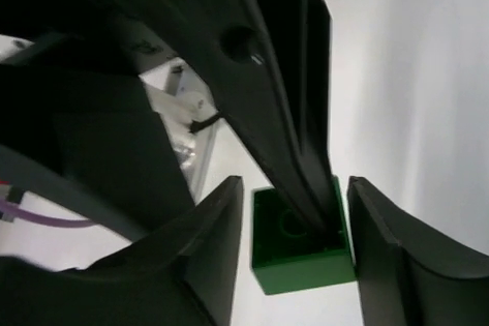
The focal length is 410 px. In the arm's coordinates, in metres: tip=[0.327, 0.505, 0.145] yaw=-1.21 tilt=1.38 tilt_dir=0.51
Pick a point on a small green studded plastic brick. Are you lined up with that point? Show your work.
Small green studded plastic brick: at (295, 253)
Where the gripper would land if lowered vertically: (439, 250)
Gap right in the picture ~ 0.006 m (measured in the arm's xy plane; from this camera angle, the point appears left of the landing spot)
Gap up in the picture ~ -0.026 m
Picture right, in the arm's axes = (cos(yaw), sin(yaw)) = (cos(-1.21), sin(-1.21)) = (0.353, -0.936)
Picture up, in the arm's axes = (-sin(yaw), cos(yaw)) = (0.936, 0.353)
Move = gap right * picture right + gap up * picture up = 0.006 * (0.353, -0.936) + (-0.026) * (0.936, 0.353) = (-0.022, -0.015) m
New position = tip + move = (0.327, 0.505) + (-0.022, -0.015) = (0.305, 0.490) m
Length of the move = sqrt((-0.022)**2 + (-0.015)**2) = 0.027 m
Lined up (within 0.02 m)? 0.027 >= 0.02, so no
